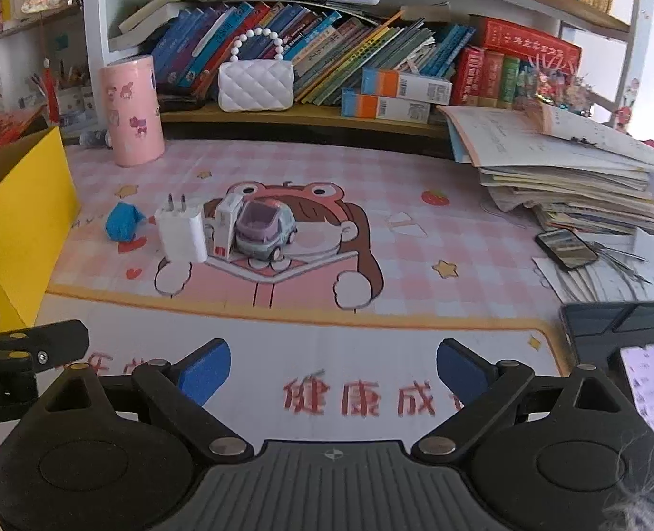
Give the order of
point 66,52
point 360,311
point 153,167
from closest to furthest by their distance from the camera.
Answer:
point 360,311, point 153,167, point 66,52

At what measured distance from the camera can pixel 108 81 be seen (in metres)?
0.381

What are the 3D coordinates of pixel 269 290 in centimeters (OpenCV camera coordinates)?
(-4.8, 2.1, 29.6)

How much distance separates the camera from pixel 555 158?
13.15 inches

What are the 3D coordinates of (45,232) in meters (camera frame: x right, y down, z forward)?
(-0.291, -0.033, 0.281)

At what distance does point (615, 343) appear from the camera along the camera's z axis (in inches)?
8.95

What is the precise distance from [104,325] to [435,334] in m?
0.271

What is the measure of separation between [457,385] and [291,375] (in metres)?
0.147

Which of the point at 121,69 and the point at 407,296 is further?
the point at 121,69

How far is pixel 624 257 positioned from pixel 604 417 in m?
0.429

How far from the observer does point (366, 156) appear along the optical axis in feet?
1.699

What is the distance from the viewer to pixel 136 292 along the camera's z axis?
0.282 m

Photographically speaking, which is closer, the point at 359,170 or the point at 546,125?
the point at 546,125

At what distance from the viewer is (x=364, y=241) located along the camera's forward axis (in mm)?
354

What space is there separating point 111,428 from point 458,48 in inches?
25.39

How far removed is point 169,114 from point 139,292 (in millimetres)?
401

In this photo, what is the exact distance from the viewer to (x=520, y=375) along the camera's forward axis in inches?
3.08

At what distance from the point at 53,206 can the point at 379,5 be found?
23.95 inches

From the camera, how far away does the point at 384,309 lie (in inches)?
11.28

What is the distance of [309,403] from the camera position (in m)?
0.220

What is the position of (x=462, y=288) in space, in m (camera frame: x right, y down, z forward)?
(0.123, 0.021, 0.309)

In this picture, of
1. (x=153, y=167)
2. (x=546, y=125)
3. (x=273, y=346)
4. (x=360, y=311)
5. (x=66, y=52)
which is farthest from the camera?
(x=66, y=52)

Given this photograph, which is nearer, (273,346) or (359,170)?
(273,346)
